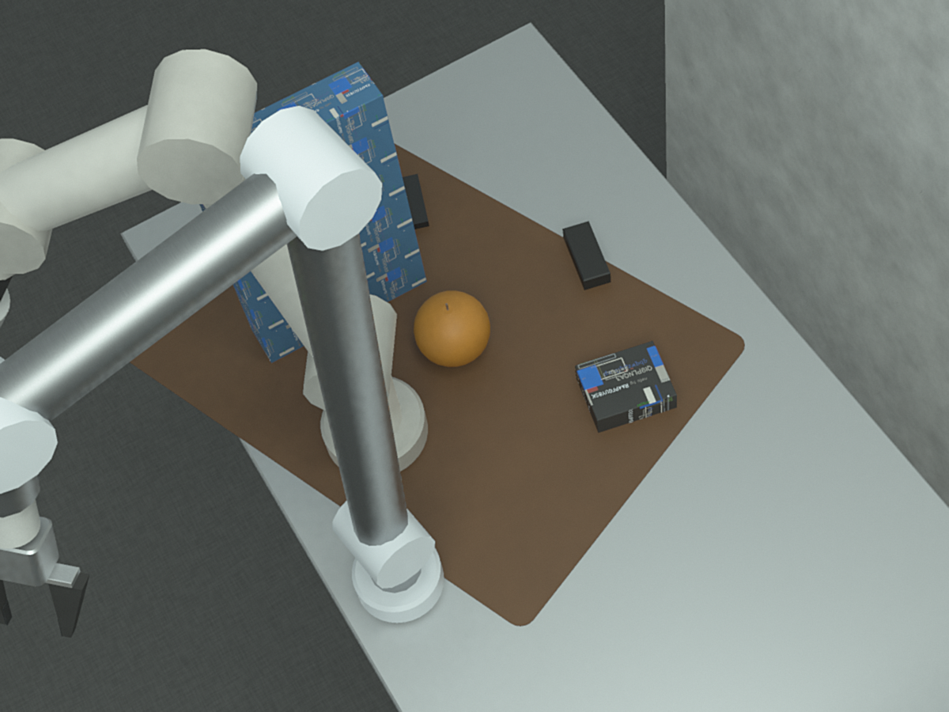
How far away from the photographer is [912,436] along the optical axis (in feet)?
6.96

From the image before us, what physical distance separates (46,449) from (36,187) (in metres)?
0.36

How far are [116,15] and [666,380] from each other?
6.730 ft

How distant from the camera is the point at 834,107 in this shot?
1857 millimetres

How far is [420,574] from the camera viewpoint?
5.207 feet

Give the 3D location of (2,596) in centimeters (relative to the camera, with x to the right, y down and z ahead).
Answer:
(-36.5, 18.6, 123.9)

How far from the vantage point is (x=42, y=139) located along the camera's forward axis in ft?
10.45

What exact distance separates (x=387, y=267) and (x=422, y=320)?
87mm

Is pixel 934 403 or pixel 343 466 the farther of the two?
pixel 934 403

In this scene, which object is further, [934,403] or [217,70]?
[934,403]

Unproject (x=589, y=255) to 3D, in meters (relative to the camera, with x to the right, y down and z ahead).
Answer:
(0.128, -0.111, 1.784)

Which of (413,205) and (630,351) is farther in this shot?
(413,205)

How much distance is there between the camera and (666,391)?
1.67 m

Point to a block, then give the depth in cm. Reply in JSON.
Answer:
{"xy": [586, 255], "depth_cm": 178.5}

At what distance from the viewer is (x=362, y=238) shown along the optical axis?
1.70 meters

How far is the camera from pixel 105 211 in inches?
120.89

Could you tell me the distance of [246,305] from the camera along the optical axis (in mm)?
1701

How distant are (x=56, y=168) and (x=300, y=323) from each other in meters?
0.26
